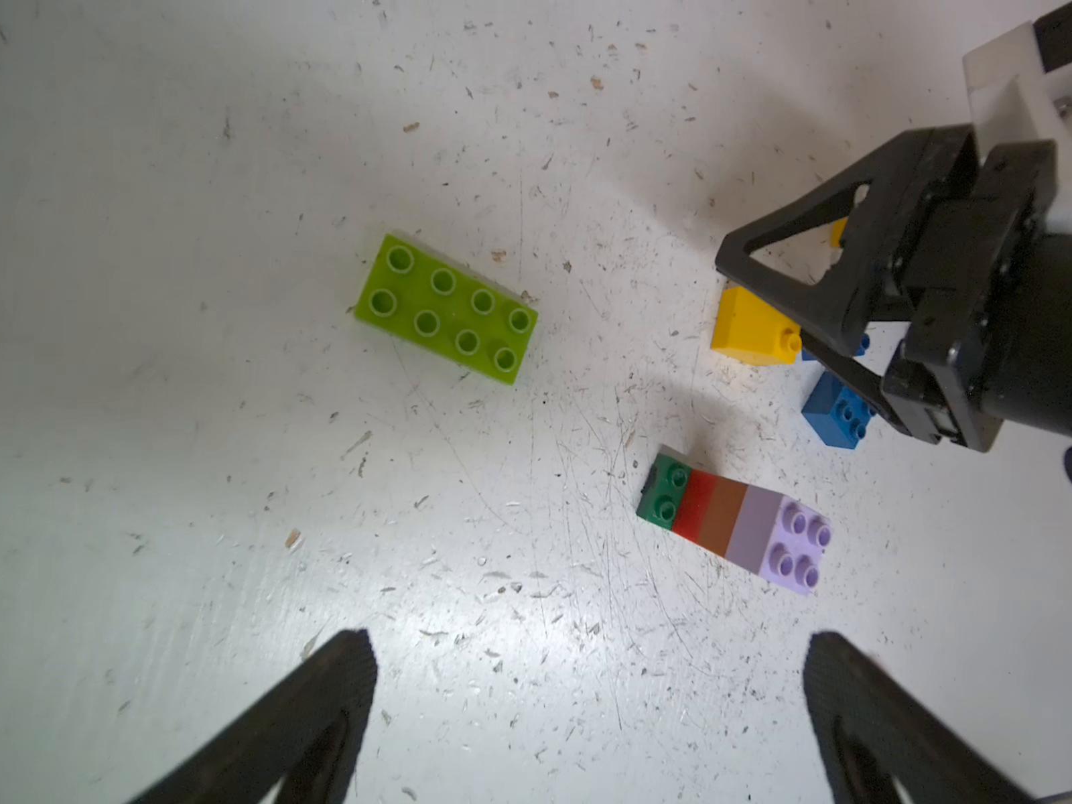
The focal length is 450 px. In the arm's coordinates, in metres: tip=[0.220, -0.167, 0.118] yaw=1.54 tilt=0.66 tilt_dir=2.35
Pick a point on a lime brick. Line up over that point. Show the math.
Lime brick: pixel (446, 308)
Going straight down, the gripper lands at: (471, 529)
Offset right in the image ≈ -0.012 m
Offset up in the image ≈ 0.084 m
Image right, in the arm's axes = (cos(yaw), sin(yaw)) = (cos(1.54), sin(1.54)) = (0.031, 1.000)
Image up, in the arm's axes = (-sin(yaw), cos(yaw)) = (-1.000, 0.031)
Move = offset right × image right + offset up × image up = -0.012 × (0.031, 1.000) + 0.084 × (-1.000, 0.031) = (-0.084, -0.009) m
New position = tip + move = (0.220, -0.167) + (-0.084, -0.009) = (0.136, -0.176) m
Distance to move = √((-0.084)² + (-0.009)²) = 0.084 m
Already lined up (within 0.02 m)? 0.084 ≥ 0.02, so no
